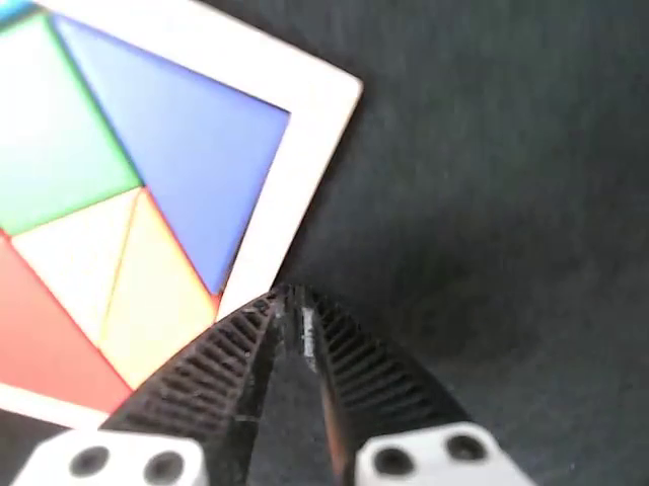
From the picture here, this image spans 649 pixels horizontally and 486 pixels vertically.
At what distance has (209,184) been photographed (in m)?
0.116

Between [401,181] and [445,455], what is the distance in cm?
6.1

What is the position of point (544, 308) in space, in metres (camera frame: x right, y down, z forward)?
(0.062, 0.020, 0.128)

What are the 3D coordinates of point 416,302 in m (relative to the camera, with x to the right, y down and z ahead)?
(0.027, 0.018, 0.129)

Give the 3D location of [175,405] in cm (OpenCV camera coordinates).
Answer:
(-2.7, 3.2, 8.8)

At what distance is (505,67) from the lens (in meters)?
0.098

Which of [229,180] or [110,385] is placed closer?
[229,180]

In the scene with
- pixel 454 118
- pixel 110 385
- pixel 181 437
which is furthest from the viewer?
pixel 110 385

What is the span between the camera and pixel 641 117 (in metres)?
0.101

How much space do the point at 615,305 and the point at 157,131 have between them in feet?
0.415

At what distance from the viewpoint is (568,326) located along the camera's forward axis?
5.11 inches

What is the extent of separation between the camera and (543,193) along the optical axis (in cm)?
11.0

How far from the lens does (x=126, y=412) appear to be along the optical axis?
8.7 cm

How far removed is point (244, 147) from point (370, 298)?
0.176 feet

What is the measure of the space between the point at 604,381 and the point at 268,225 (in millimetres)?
110

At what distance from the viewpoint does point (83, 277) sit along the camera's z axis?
0.129m

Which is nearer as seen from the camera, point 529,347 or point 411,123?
point 411,123

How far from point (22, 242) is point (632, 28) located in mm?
153

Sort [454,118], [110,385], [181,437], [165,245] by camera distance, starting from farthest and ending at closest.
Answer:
[110,385], [165,245], [454,118], [181,437]

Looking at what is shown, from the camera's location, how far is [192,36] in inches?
3.96

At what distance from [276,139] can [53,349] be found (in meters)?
0.096

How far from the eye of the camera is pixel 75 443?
0.252 feet

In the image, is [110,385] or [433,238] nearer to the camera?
[433,238]
